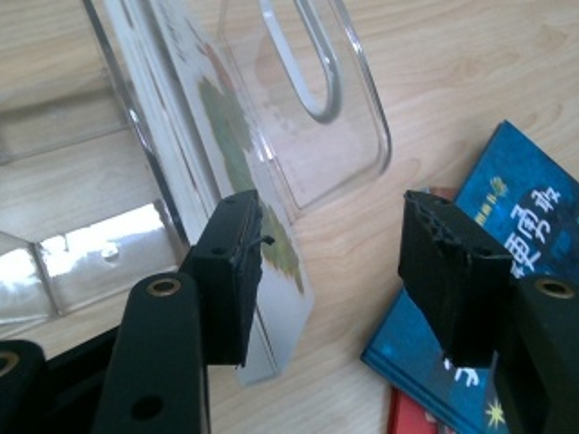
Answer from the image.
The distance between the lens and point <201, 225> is 14 centimetres.
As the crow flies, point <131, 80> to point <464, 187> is 24 centimetres.
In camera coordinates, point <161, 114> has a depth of 14 centimetres.
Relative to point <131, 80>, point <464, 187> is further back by 15 centimetres.
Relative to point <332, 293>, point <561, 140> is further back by 8 centimetres.
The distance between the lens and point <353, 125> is 16 centimetres.
